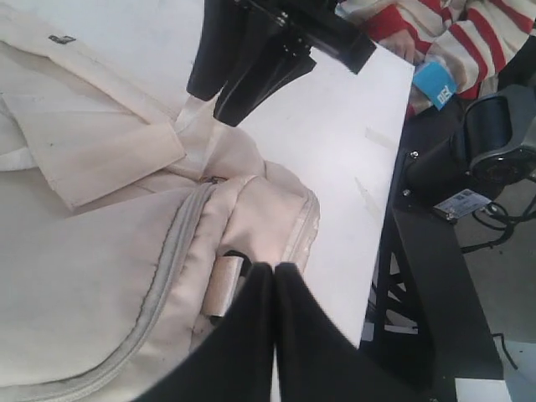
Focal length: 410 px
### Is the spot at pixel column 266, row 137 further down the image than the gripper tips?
No.

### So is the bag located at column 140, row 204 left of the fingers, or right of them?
Left.

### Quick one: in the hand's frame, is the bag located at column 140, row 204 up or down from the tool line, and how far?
Down by 3.1 centimeters.

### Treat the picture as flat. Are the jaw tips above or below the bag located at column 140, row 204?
Below.

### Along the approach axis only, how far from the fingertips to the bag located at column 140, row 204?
13.5 centimeters.

